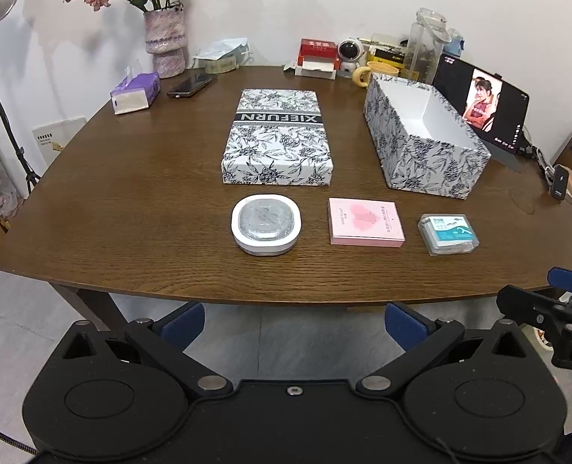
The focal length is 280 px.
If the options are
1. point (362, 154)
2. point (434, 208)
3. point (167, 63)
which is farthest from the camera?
point (167, 63)

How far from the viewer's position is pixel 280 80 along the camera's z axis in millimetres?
672

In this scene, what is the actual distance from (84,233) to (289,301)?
307mm

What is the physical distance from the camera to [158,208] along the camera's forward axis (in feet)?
1.187

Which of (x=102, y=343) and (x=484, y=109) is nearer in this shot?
(x=102, y=343)

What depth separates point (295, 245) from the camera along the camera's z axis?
0.332 m

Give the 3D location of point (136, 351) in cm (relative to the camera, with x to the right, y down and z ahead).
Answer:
(-5.2, 4.1, 8.1)

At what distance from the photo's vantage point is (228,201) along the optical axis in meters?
0.373

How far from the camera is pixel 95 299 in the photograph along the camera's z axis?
1.627 feet

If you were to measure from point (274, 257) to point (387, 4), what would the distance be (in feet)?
2.695

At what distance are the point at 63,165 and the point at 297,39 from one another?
0.723m

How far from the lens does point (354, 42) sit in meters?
0.651

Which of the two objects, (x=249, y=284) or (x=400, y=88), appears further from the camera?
(x=400, y=88)

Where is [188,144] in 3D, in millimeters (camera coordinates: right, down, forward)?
(-174, -155, 459)

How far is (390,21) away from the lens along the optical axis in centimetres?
62.8

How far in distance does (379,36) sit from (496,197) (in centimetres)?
60.8

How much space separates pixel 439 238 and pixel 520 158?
0.544 m

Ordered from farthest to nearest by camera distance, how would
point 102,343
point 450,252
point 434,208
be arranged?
point 434,208 > point 450,252 > point 102,343

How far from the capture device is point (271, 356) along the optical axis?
90.4 centimetres

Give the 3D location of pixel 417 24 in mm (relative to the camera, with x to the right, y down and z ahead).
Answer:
(342, -549, 522)

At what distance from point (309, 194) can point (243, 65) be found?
624 millimetres

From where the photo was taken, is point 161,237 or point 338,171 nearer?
point 161,237

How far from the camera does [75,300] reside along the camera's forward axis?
456 millimetres
